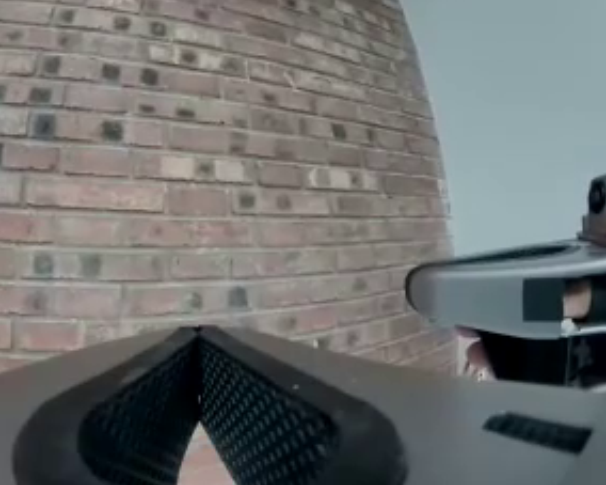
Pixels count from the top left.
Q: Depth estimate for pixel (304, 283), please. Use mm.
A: 671mm.
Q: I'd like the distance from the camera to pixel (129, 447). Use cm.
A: 6.4cm.
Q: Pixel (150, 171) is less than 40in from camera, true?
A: Yes.
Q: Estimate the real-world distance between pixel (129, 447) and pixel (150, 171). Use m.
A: 0.510m.
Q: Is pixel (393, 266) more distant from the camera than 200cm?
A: No.
